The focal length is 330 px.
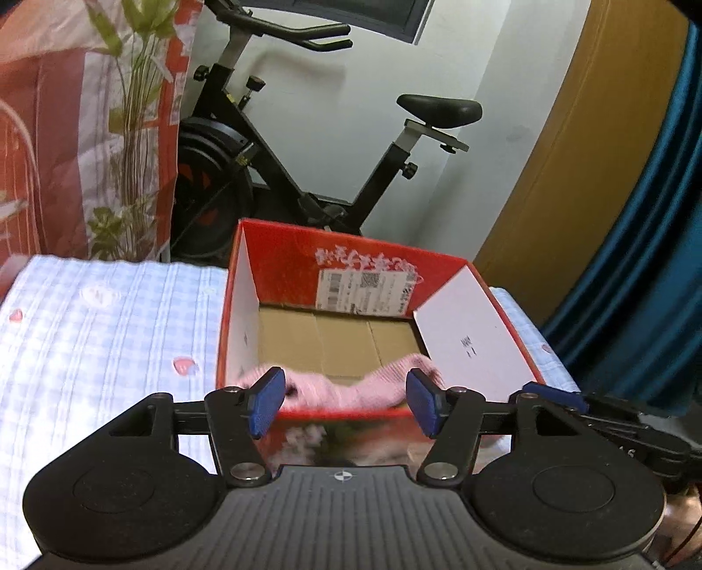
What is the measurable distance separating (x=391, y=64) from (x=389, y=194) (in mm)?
537

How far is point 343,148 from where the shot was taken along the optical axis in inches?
45.86

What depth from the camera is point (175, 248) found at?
3.610ft

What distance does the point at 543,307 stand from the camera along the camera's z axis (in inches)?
32.49

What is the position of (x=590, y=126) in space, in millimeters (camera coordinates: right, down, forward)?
(541, -376, 494)

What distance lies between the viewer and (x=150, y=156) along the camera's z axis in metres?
0.66

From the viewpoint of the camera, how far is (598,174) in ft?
1.83

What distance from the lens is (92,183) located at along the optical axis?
47.8 cm

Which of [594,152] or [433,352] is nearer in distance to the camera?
[433,352]

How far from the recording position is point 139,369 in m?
0.30

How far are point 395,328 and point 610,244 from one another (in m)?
0.68

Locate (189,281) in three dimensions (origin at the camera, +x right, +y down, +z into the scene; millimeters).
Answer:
(-220, -22, 428)

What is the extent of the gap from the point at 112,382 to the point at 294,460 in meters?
0.21

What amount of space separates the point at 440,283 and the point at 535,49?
0.86 metres

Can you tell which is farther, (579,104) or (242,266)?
(579,104)

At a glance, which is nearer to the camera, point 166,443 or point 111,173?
point 166,443

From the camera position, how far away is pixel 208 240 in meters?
1.10

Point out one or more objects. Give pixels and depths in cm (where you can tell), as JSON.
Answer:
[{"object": "red cardboard box", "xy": [281, 258], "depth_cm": 37.9}, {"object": "fuzzy pink cloth", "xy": [353, 390]}]
